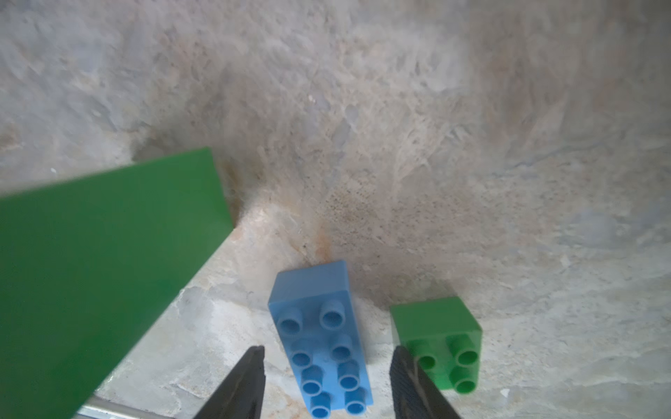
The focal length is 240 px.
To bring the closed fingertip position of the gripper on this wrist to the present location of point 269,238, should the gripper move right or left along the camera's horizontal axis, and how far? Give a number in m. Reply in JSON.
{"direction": "left", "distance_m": 0.025}

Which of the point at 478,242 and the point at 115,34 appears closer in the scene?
the point at 115,34

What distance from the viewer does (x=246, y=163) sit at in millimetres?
89

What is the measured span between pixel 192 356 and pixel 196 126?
0.110 meters

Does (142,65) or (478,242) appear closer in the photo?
(142,65)

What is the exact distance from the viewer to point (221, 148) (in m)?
0.087

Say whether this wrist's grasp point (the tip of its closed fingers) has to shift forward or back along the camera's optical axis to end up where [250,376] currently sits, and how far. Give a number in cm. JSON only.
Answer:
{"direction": "back", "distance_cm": 1.7}

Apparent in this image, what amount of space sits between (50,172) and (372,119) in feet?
0.409

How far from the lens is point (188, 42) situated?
0.247 feet

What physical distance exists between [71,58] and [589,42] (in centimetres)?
16.6

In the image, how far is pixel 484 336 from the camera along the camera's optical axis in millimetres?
117

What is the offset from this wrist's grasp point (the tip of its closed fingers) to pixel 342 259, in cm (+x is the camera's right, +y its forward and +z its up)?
(0.6, 0.8, 3.5)

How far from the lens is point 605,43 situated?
7.4cm

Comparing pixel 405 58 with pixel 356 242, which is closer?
pixel 405 58

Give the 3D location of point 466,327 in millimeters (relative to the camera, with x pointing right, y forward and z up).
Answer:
(55, 93, -39)

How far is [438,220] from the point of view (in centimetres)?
9.5

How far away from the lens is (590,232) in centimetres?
9.6

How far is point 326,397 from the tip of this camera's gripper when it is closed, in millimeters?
24

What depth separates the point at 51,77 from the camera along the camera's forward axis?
0.079m

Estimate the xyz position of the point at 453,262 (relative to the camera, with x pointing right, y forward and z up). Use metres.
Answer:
(0.055, 0.103, -0.017)

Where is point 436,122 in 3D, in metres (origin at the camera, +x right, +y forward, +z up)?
(0.039, 0.082, 0.032)

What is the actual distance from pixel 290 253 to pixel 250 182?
3.3 centimetres

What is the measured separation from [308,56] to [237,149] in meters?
0.039

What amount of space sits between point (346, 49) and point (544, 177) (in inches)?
3.36

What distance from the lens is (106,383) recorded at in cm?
13.4
